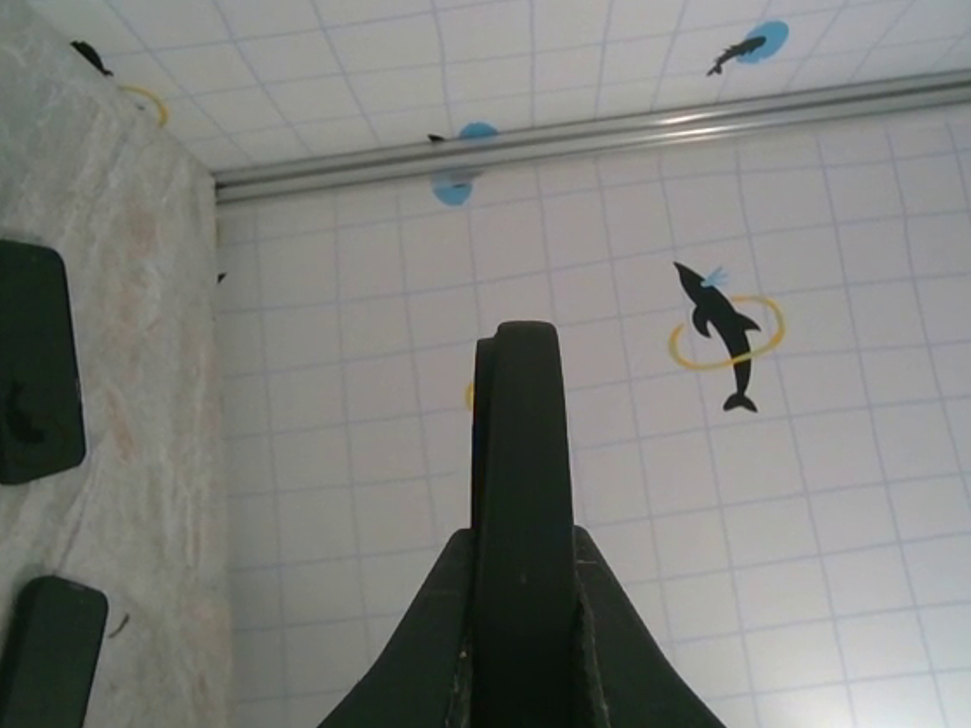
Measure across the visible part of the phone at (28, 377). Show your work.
Real span ≈ 14.8 cm
Opposite edges: (11, 241), (41, 477)
Apparent span = √((41 − 11)² + (477 − 241)²) = 238 px
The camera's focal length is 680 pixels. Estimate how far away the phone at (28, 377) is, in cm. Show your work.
Distance from the camera = focal length × real span ÷ apparent span = 680 × 14.8 ÷ 238 = 42.3 cm
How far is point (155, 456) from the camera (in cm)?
57.0
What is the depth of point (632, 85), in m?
0.742
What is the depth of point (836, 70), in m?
0.767
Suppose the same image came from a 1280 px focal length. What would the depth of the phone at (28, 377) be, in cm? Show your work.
Distance from the camera = focal length × real span ÷ apparent span = 1280 × 14.8 ÷ 238 = 79.6 cm
